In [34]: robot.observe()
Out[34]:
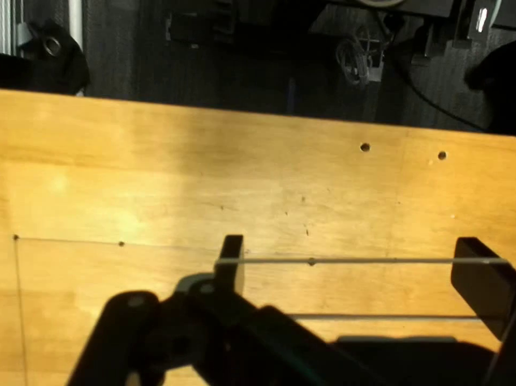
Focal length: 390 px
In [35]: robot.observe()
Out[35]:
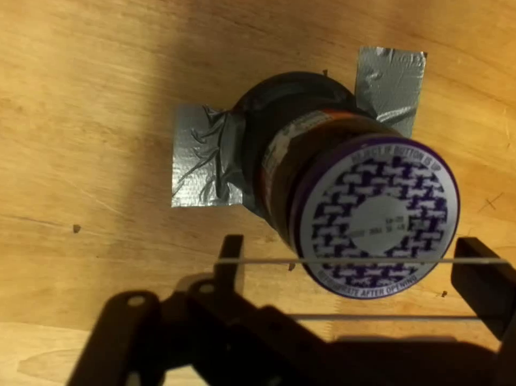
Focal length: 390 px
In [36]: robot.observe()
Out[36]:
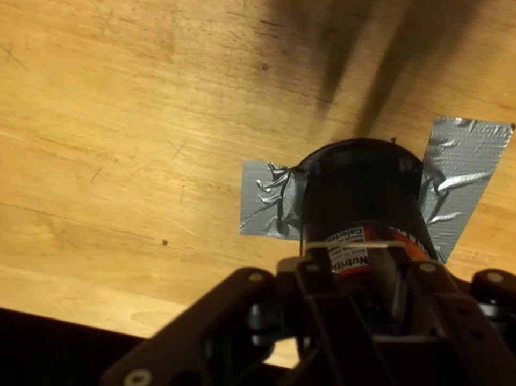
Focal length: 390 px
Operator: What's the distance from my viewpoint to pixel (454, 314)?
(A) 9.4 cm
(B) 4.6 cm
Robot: A
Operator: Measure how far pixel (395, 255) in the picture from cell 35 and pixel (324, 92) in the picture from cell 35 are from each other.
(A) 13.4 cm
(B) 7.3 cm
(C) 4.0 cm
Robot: A
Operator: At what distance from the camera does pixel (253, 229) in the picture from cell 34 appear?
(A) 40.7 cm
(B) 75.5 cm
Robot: A
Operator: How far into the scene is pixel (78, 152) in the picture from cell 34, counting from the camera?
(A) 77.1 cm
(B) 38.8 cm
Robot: B
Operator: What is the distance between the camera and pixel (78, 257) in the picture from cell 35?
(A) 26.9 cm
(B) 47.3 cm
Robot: A
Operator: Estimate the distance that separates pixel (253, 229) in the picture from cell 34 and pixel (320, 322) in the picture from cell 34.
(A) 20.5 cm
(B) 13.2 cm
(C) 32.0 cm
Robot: B
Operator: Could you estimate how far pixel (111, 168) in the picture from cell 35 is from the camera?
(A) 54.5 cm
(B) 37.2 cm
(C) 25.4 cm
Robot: C
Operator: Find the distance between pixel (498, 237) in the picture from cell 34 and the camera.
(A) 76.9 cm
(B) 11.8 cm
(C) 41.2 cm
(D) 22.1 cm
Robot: C
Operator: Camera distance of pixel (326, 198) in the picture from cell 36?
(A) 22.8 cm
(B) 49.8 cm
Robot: A
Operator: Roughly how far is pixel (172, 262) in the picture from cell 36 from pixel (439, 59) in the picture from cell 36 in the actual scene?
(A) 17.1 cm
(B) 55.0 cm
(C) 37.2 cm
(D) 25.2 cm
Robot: D
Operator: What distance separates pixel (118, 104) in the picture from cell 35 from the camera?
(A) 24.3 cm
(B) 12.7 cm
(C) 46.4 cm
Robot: A
